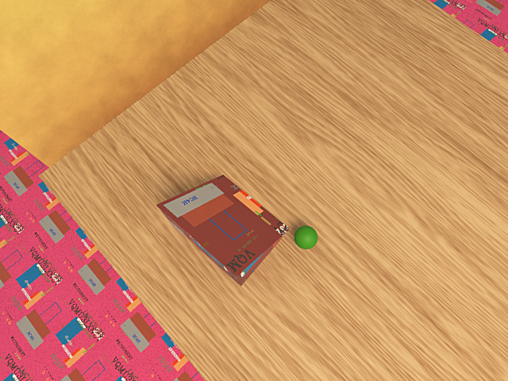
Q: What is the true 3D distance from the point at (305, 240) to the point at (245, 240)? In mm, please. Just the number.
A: 101
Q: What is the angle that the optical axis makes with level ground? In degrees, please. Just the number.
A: 70
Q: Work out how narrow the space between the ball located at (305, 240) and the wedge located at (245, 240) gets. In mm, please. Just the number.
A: 15
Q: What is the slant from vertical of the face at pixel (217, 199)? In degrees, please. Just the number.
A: 47
